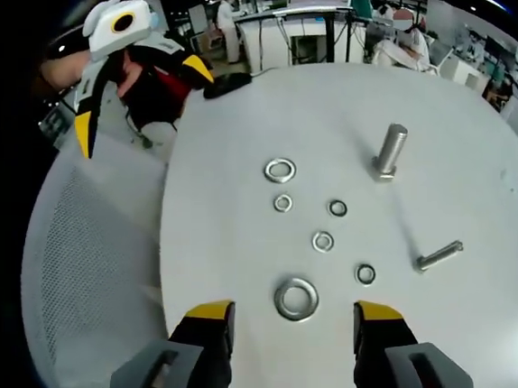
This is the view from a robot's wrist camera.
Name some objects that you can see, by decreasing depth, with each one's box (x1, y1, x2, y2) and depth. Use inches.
silver metal washer: [273, 194, 292, 213], 7.3 in
silver metal washer: [328, 199, 347, 217], 7.0 in
silver metal bolt: [373, 124, 408, 180], 6.7 in
silver metal washer: [312, 231, 334, 253], 6.5 in
silver metal washer: [355, 263, 376, 286], 5.8 in
silver metal washer: [274, 278, 319, 321], 5.7 in
silver metal bolt: [415, 241, 464, 273], 5.4 in

